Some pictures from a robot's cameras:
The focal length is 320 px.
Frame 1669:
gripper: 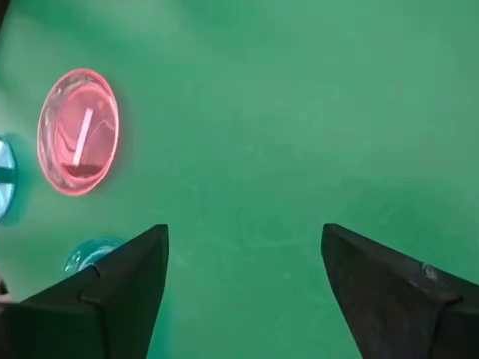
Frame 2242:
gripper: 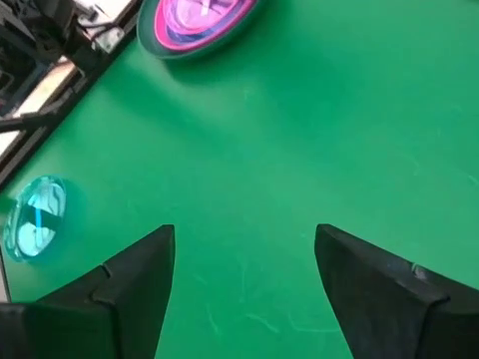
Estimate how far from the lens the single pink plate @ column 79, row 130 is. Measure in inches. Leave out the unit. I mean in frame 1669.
15.8

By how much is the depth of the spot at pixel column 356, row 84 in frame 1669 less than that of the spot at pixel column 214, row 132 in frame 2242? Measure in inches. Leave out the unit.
7.0

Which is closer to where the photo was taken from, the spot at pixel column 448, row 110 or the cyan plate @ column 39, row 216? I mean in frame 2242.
spot at pixel column 448, row 110

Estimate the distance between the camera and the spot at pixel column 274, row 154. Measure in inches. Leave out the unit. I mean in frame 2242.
15.2

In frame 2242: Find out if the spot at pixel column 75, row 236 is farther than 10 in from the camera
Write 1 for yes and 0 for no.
1

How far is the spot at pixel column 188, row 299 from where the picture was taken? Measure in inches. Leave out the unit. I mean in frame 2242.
14.3

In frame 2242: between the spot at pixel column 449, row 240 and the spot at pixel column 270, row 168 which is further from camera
spot at pixel column 270, row 168

